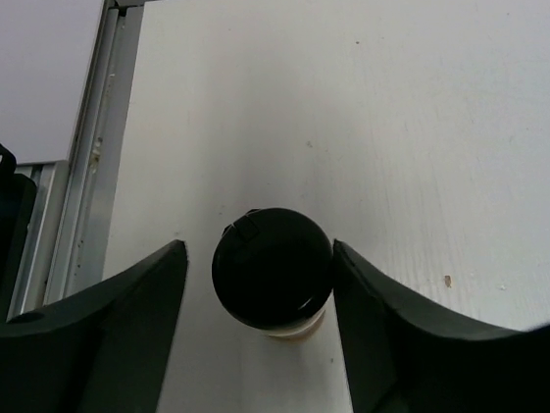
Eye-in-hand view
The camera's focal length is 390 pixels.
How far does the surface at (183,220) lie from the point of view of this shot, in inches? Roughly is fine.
That's 10 in.
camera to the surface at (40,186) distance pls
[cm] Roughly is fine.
The surface at (40,186) sits about 27 cm away.
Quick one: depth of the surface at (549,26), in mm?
It's roughly 279 mm from the lens.
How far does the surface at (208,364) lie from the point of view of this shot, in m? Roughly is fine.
Close to 0.21 m.
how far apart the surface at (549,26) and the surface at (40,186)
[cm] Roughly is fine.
Best guess: 39 cm.
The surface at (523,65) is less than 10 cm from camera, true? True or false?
false
